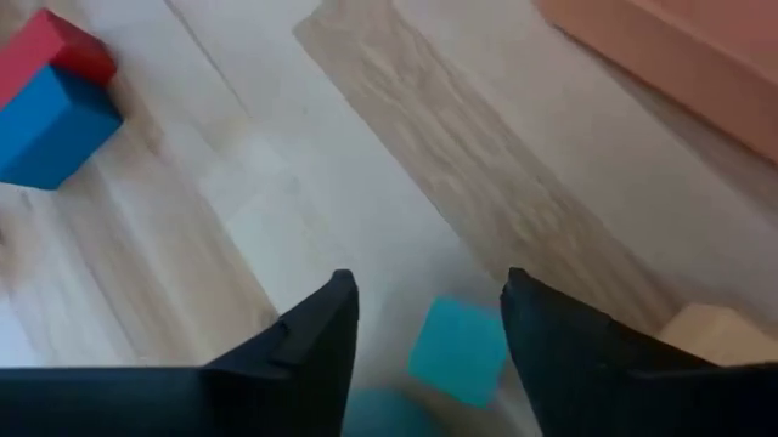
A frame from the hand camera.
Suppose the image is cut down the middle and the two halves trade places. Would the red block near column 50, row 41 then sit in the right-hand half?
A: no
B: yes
B
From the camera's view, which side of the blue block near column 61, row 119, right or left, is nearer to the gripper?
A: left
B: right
B
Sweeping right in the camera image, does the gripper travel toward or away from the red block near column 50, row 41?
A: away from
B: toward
A
